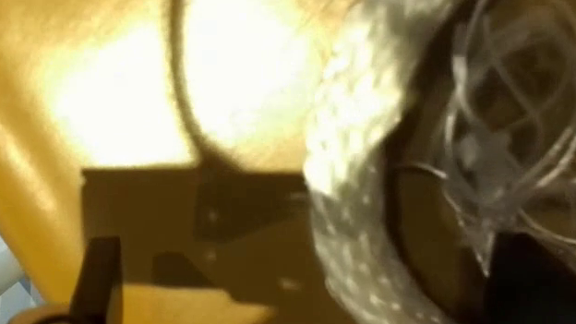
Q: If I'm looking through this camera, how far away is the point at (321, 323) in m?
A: roughly 0.183 metres
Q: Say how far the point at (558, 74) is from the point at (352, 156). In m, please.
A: roughly 0.046 metres
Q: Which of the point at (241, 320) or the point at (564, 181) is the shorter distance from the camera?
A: the point at (564, 181)
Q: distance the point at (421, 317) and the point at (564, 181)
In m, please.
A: roughly 0.044 metres
